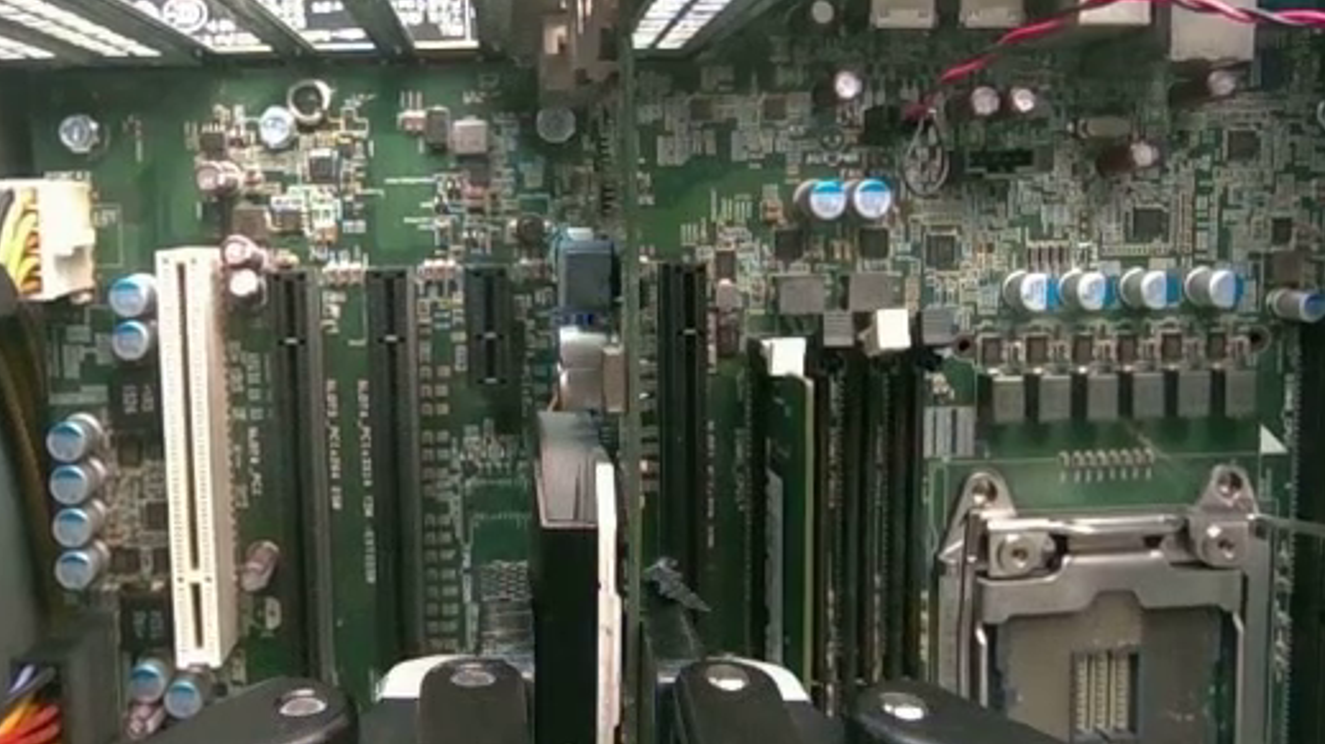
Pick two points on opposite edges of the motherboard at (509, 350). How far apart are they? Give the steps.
Physical size ≈ 27.4 cm
Opposite edges: (47, 315), (1294, 411)
Size in the image = √((1294 − 47)² + (411 − 315)²) = 1251 px
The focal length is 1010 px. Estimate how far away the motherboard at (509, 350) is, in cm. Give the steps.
Distance from the camera = focal length × physical size ÷ size in the image = 1010 × 27.4 ÷ 1251 = 22.1 cm
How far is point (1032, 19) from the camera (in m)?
0.202
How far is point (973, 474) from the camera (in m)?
0.221
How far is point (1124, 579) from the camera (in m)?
0.219
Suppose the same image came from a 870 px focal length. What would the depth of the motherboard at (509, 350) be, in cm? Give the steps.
Distance from the camera = focal length × physical size ÷ size in the image = 870 × 27.4 ÷ 1251 = 19.1 cm
